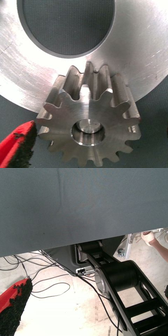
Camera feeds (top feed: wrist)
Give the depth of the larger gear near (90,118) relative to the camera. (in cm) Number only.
7.6

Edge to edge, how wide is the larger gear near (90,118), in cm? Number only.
5.0

